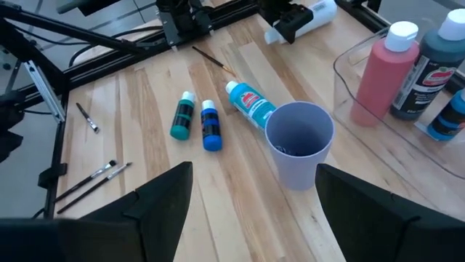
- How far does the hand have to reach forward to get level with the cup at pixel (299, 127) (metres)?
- 0.202 m
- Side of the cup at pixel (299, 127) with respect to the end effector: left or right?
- right
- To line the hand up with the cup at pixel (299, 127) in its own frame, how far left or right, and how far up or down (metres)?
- 0.079 m right and 0.050 m down
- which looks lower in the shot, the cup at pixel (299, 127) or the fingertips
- the fingertips
